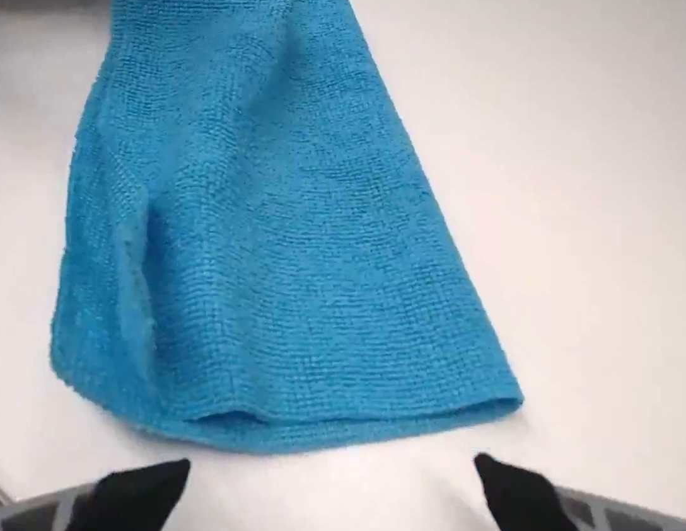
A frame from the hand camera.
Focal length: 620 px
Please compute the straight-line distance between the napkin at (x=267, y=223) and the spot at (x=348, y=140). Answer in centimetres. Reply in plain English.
The spot at (x=348, y=140) lies at a distance from the napkin at (x=267, y=223) of about 5.6 centimetres.

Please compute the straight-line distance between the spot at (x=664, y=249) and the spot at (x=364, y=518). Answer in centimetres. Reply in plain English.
The spot at (x=364, y=518) lies at a distance from the spot at (x=664, y=249) of about 18.0 centimetres.

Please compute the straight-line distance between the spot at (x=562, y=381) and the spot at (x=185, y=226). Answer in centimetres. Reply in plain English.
The spot at (x=185, y=226) lies at a distance from the spot at (x=562, y=381) of about 12.4 centimetres.

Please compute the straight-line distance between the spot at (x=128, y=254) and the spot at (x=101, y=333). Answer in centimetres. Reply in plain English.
The spot at (x=101, y=333) lies at a distance from the spot at (x=128, y=254) of about 2.3 centimetres.

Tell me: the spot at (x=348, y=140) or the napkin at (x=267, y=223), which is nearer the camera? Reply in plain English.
Checking the spot at (x=348, y=140) against the napkin at (x=267, y=223), the one with less depth is the napkin at (x=267, y=223).

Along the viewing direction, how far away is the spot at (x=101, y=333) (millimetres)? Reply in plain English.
The range from the camera to the spot at (x=101, y=333) is 151 millimetres.

